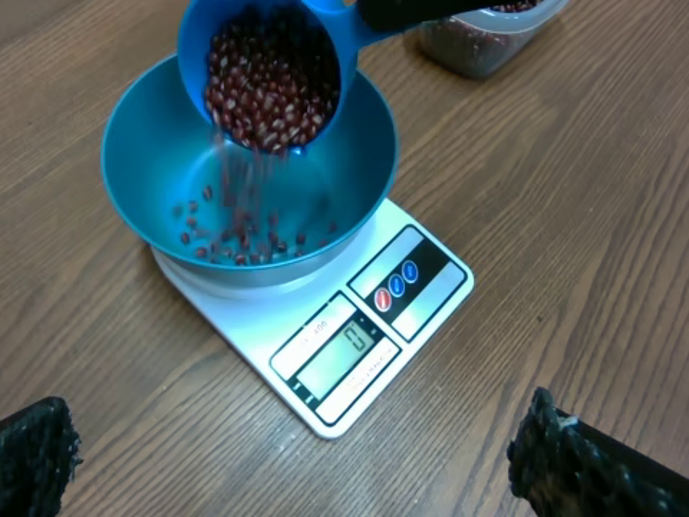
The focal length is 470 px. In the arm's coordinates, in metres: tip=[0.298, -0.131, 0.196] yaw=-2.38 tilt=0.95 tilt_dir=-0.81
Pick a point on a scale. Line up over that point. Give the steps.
Scale: at (327, 332)
Where the gripper would land: (302, 480)
Gap right in the picture ≈ 0.016 m
Gap up in the picture ≈ 0.085 m
Picture right, in the arm's axes = (cos(yaw), sin(yaw)) = (cos(-2.38), sin(-2.38)) = (-0.724, -0.690)
Picture up, in the arm's axes = (-sin(yaw), cos(yaw)) = (0.690, -0.724)
Move = gap right · picture right + gap up · picture up = 0.016 · (-0.724, -0.690) + 0.085 · (0.690, -0.724) = (0.047, -0.073) m
Target = tip + move = (0.298, -0.131) + (0.047, -0.073) = (0.345, -0.204) m
Distance to move = √(0.047² + (-0.073)²) = 0.087 m
Lined up to begin with (within 0.02 m)? 0.087 ≥ 0.02, so no
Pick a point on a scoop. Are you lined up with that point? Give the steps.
Scoop: at (361, 23)
Where the gripper would land: (302, 480)
Gap right in the picture ≈ 0.023 m
Gap up in the picture ≈ 0.158 m
Picture right, in the arm's axes = (cos(yaw), sin(yaw)) = (cos(-2.38), sin(-2.38)) = (-0.724, -0.690)
Picture up, in the arm's axes = (-sin(yaw), cos(yaw)) = (0.690, -0.724)
Move = gap right · picture right + gap up · picture up = 0.023 · (-0.724, -0.690) + 0.158 · (0.690, -0.724) = (0.092, -0.130) m
Target = tip + move = (0.298, -0.131) + (0.092, -0.130) = (0.390, -0.261) m
Distance to move = √(0.092² + (-0.130)²) = 0.159 m
Lined up (within 0.02 m)? 0.159 ≥ 0.02, so no
